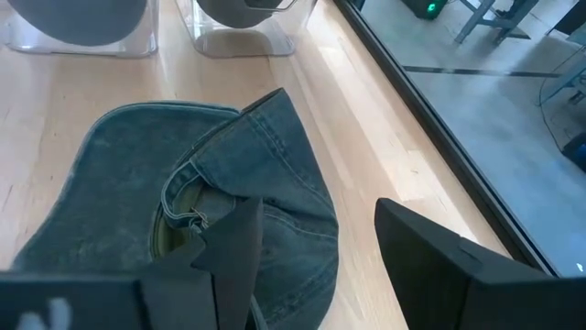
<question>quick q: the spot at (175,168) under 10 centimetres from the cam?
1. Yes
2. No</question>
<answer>2.</answer>
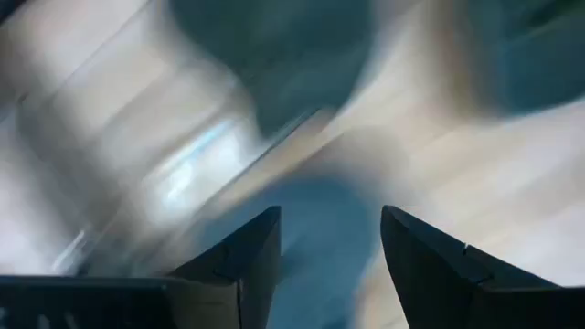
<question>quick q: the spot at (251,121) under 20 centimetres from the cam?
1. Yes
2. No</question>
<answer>2.</answer>
